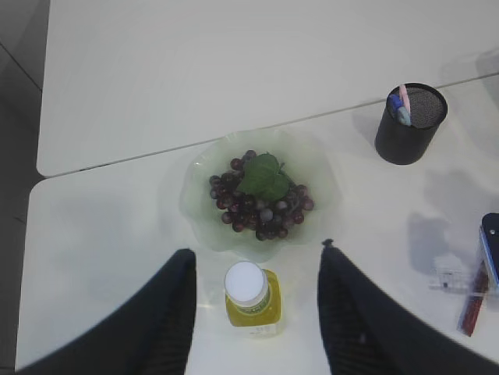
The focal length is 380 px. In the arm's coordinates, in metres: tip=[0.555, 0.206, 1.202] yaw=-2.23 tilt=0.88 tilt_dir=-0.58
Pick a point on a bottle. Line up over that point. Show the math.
Bottle: pixel (250, 301)
Spot straight below the gripper: (284, 363)
Error right in the image ≈ -0.026 m
Error up in the image ≈ 0.040 m
Image right, in the arm's axes = (cos(yaw), sin(yaw)) = (cos(-2.23), sin(-2.23)) = (-0.612, -0.790)
Image up, in the arm's axes = (-sin(yaw), cos(yaw)) = (0.790, -0.612)
Move = error right × image right + error up × image up = -0.026 × (-0.612, -0.790) + 0.040 × (0.790, -0.612) = (0.048, -0.004) m
Target = tip + move = (0.555, 0.206) + (0.048, -0.004) = (0.603, 0.202) m
Distance to move = √(0.048² + (-0.004)²) = 0.048 m
Lined up before the move (within 0.02 m)? 0.048 ≥ 0.02, so no
